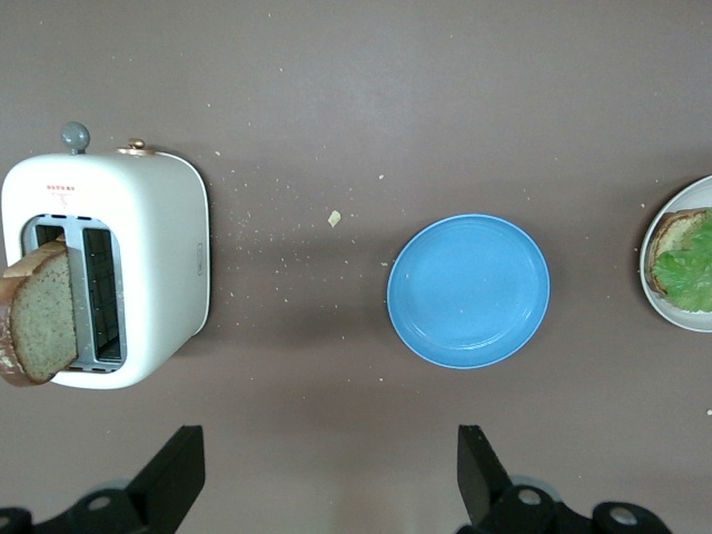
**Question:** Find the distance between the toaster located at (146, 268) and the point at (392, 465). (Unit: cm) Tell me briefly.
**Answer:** roughly 43.6cm

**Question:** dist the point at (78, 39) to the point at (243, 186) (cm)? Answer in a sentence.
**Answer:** The distance is about 24.0cm.

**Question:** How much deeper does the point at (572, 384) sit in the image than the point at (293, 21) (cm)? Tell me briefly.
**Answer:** 10.8cm farther.

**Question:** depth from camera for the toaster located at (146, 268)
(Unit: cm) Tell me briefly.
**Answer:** Around 38.9cm.

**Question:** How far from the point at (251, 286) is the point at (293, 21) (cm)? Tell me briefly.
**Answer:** 31.3cm or so.

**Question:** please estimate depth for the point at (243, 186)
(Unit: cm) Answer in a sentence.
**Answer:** The camera is 52.0cm from the point at (243, 186).

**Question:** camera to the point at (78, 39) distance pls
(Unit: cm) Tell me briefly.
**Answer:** 48.1cm.

